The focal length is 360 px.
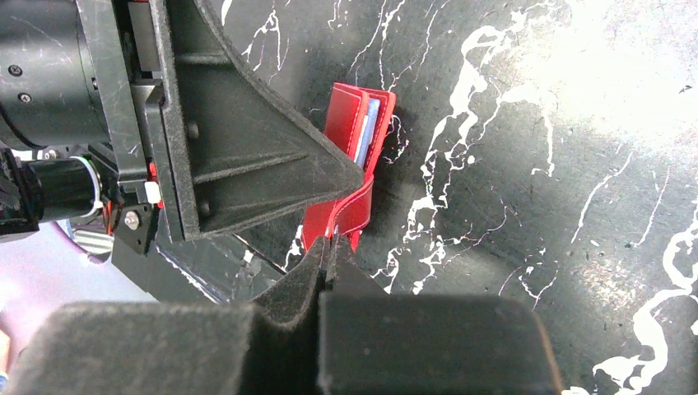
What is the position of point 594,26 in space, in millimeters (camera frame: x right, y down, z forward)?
(123, -87, 177)

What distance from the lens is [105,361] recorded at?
0.030 meters

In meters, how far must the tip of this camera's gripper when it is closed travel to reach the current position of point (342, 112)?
0.076

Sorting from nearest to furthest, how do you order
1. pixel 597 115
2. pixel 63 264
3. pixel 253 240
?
pixel 597 115 → pixel 253 240 → pixel 63 264

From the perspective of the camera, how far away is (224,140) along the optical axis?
0.135 metres

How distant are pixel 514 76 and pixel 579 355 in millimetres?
164

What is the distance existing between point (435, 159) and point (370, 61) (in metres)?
0.076

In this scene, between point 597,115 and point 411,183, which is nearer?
point 597,115

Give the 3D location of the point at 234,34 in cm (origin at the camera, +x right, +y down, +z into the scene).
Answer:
(-9.0, -12.9, 27.6)

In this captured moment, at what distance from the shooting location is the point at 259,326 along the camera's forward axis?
4.0 centimetres

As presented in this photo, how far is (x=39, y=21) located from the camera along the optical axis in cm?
12.4

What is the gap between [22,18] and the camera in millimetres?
123

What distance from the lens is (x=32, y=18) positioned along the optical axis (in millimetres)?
124

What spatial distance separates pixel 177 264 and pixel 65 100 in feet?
0.828

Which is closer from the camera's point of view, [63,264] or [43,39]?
[43,39]

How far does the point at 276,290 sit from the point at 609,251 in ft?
0.616

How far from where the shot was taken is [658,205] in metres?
0.177

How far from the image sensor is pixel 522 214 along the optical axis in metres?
0.206

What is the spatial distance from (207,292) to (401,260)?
0.651 ft

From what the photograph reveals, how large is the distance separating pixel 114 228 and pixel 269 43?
275 mm

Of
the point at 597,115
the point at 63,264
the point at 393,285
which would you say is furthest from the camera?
the point at 63,264

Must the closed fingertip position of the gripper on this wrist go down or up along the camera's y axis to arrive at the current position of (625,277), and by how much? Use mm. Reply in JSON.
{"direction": "down", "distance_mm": 23}

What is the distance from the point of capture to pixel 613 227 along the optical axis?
18.7 centimetres

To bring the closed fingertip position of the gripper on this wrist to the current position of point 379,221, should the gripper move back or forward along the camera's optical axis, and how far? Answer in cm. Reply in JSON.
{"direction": "forward", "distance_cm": 9.7}

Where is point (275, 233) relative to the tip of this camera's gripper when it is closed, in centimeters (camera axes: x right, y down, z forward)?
(-5.2, 0.8, 13.9)

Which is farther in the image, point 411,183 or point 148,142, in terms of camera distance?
point 411,183

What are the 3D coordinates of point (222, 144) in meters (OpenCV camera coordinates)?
(-0.048, -0.022, 0.135)
